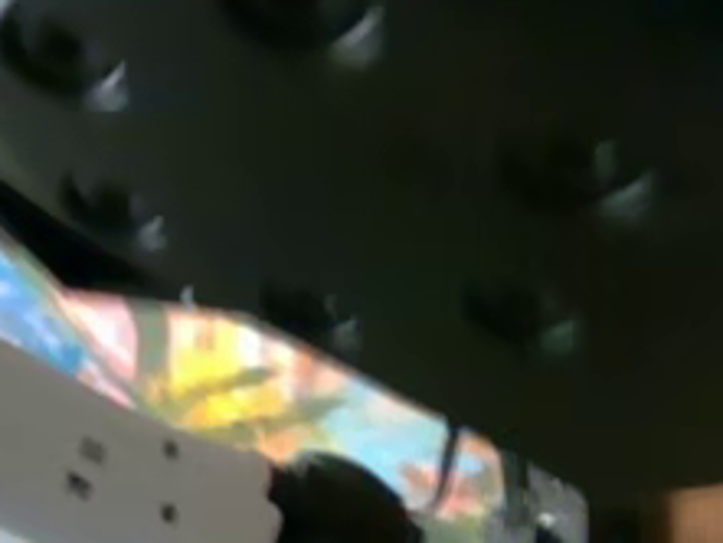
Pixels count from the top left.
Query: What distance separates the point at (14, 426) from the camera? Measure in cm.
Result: 27.0 cm
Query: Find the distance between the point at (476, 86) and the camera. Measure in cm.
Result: 4.4 cm
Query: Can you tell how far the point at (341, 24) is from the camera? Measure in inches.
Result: 1.7 in
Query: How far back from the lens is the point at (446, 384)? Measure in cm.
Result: 6.4 cm
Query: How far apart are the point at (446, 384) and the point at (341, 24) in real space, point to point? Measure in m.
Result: 0.027 m
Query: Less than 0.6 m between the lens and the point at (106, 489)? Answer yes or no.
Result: yes
